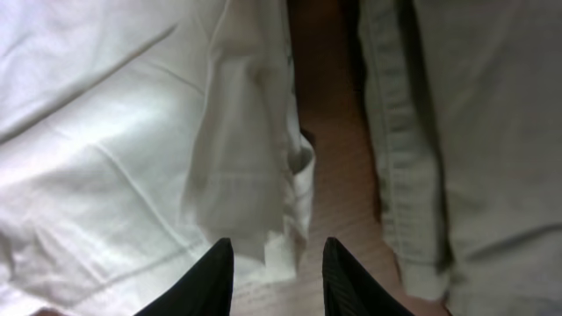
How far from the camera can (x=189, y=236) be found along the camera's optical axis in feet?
0.55

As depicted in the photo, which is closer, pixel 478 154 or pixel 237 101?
pixel 478 154

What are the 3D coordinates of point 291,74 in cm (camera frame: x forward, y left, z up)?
(14.7, -0.7, 4.2)

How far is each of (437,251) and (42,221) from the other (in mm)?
219

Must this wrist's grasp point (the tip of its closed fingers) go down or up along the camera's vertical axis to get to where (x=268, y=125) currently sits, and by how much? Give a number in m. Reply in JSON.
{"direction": "up", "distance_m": 0.050}

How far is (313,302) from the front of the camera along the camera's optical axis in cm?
18.3

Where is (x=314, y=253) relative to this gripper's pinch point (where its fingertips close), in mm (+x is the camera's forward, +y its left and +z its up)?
(81, -23, -25)

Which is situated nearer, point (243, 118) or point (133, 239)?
point (243, 118)

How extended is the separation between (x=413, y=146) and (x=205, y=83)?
0.351ft

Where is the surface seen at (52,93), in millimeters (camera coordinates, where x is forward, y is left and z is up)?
(146, 117, 33)

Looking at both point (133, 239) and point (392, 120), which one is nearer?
point (392, 120)

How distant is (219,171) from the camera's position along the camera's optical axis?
0.14m

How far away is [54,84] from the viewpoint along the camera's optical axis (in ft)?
0.48

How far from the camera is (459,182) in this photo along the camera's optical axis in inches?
4.61

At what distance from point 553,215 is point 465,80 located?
6.8 centimetres

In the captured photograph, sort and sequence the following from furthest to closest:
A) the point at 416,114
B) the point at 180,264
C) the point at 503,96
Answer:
the point at 180,264 > the point at 416,114 > the point at 503,96

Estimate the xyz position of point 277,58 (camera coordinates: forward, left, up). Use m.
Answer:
(0.142, 0.000, 0.049)

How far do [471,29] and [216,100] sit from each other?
0.11 m

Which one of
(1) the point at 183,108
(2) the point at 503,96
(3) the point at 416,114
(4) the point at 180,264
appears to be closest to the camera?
(2) the point at 503,96

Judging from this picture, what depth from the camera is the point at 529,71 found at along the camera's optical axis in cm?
9.9

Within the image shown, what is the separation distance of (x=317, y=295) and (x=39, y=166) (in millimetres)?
179

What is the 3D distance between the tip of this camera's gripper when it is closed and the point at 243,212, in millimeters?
54

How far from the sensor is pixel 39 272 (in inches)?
6.63

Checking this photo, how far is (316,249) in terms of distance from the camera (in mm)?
175

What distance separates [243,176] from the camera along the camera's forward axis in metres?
0.14

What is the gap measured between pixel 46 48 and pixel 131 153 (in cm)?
6.5

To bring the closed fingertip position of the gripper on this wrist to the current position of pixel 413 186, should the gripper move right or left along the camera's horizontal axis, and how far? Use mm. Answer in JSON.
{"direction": "right", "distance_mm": 66}
